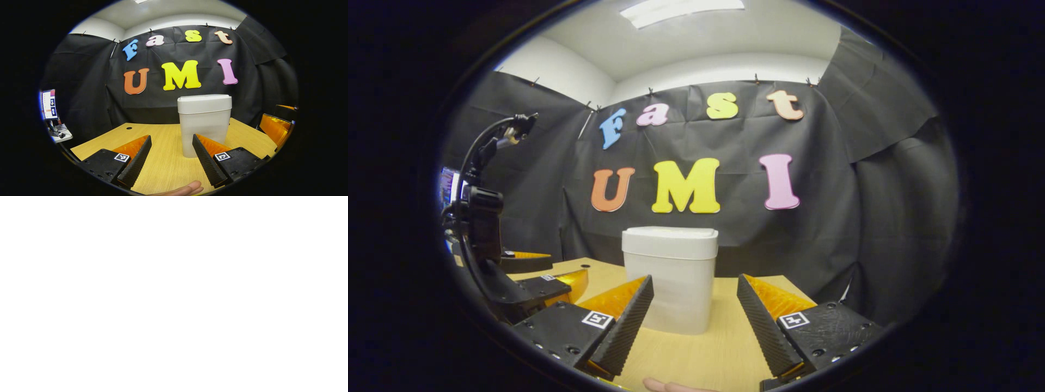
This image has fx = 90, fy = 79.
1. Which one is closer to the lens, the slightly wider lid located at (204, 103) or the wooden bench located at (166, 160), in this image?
Closer: the slightly wider lid
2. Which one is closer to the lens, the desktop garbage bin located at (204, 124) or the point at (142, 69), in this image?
Closer: the desktop garbage bin located at (204, 124)
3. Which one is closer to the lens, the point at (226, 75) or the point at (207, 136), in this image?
Closer: the point at (207, 136)
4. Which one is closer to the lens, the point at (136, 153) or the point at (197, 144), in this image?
Closer: the point at (136, 153)
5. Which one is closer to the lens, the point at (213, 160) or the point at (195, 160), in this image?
Closer: the point at (213, 160)
